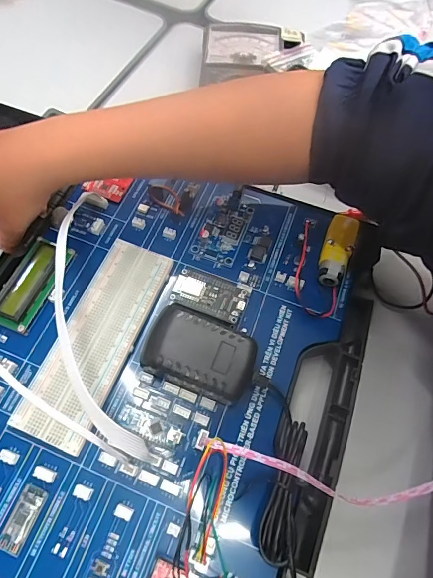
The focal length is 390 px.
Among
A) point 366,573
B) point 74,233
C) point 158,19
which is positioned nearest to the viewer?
point 366,573

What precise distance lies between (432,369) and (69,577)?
1.048 ft

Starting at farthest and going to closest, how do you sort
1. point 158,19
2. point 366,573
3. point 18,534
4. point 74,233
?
1. point 158,19
2. point 74,233
3. point 366,573
4. point 18,534

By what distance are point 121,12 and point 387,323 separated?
533mm

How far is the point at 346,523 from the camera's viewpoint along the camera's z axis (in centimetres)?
30.2

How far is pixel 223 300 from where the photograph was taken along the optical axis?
31.4 centimetres

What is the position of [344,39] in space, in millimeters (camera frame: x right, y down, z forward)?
(165, -326, 504)

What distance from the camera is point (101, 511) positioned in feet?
0.859

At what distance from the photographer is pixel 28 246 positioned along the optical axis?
33.1 centimetres

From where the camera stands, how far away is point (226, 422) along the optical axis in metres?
0.290

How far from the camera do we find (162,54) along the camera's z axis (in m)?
0.478

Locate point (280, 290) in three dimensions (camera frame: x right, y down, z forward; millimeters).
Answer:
(54, 0, 336)

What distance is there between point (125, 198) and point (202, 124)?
135 mm

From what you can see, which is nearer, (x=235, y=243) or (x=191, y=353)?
(x=191, y=353)

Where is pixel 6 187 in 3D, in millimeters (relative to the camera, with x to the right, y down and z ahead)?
(-149, -72, 267)

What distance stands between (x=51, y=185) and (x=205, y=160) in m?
0.110

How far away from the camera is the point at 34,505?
257 mm

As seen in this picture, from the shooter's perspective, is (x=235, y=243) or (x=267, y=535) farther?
(x=235, y=243)

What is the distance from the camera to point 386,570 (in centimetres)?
28.9

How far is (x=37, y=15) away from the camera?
53.4cm

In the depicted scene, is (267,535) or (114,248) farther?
(114,248)

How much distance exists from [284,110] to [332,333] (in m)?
0.174

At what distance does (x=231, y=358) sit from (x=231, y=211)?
5.90 inches
